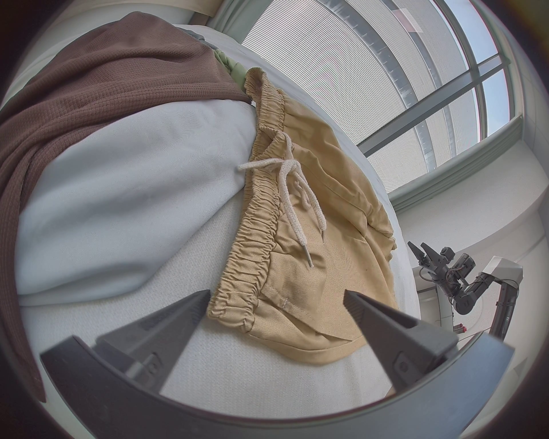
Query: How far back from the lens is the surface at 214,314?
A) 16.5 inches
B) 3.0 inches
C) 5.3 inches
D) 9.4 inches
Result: B)
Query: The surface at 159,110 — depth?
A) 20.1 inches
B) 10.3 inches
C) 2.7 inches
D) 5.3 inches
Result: C)
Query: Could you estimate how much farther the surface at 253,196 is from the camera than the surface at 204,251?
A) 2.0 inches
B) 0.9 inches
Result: B)
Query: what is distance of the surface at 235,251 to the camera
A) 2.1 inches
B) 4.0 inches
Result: B)
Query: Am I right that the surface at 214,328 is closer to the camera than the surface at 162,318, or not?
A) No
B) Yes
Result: A)
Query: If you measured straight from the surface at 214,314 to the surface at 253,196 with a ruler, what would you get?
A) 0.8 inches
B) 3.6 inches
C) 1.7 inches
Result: B)
